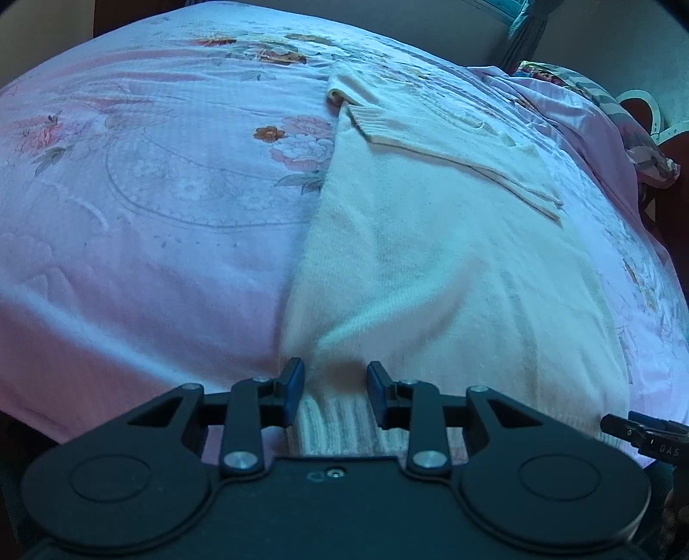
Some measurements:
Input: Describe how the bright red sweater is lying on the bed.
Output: The sweater is cream rather than red, and it is lying spread out with a sleeve folded across it.
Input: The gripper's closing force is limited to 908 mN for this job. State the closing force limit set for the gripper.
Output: The gripper's closing force limit is 908 mN.
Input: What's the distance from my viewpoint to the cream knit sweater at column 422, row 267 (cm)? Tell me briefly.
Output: Depth: 22 centimeters.
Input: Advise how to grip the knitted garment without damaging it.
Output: Pinch gently and avoid stretching the knit.
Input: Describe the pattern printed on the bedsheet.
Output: The bedsheet has a floral print with blossoms and leaves.
